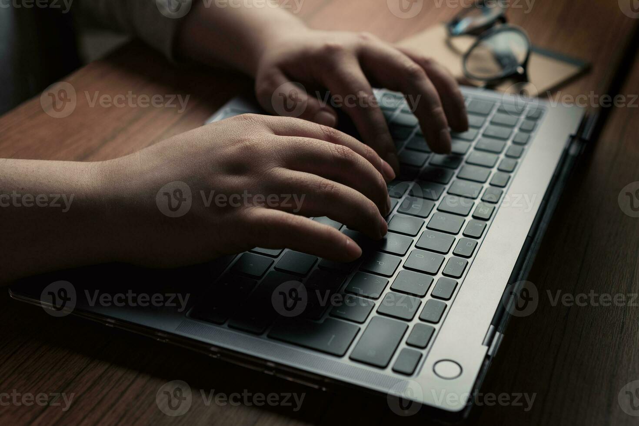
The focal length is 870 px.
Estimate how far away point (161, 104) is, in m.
0.63
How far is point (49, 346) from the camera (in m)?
0.45
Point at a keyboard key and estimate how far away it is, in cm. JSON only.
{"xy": [316, 334], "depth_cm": 42.6}
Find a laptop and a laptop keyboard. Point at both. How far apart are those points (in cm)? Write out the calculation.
Laptop: pixel (394, 284), depth ≈ 45.3 cm
Laptop keyboard: pixel (388, 267), depth ≈ 46.4 cm
Difference across the image ≈ 0.9 cm
Depth difference = 46.4 - 45.3 = 1.1 cm
Distance = √(difference across the image² + depth difference²) = √(0.9² + 1.1²) = 1.4 cm
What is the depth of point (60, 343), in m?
0.45
